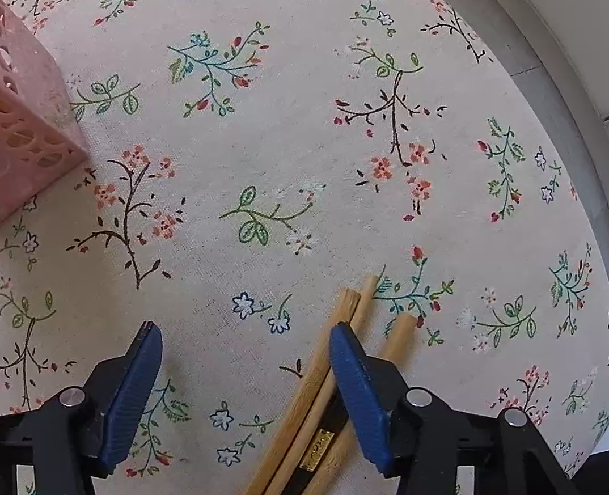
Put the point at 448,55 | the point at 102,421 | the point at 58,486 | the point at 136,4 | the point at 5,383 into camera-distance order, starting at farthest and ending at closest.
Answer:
1. the point at 448,55
2. the point at 136,4
3. the point at 5,383
4. the point at 102,421
5. the point at 58,486

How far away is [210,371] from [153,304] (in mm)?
34

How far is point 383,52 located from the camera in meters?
0.148

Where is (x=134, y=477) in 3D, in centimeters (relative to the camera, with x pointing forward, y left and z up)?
(11.6, 7.0, -10.3)

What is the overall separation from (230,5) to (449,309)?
174mm

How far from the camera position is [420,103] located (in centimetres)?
14.8

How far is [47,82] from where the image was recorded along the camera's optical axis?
10.1 centimetres

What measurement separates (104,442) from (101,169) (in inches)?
4.26

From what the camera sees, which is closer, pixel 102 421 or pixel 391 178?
pixel 102 421

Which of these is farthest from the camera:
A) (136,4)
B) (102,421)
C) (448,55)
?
(448,55)

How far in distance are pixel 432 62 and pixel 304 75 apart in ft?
0.229

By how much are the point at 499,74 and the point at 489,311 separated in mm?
129

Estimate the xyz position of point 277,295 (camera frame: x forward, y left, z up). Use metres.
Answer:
(0.132, 0.010, -0.018)

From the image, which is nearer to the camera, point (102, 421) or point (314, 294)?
point (102, 421)

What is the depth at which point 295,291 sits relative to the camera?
0.133 metres

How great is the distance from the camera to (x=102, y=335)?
120 mm

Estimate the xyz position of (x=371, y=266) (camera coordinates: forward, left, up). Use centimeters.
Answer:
(13.9, -2.7, -0.8)

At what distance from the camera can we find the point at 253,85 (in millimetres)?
137

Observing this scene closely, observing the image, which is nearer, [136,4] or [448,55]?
[136,4]

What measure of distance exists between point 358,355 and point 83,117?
0.477 feet

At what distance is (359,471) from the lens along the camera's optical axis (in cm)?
13.2

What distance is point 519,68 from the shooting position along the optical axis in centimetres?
49.3

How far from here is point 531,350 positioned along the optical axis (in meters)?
0.150
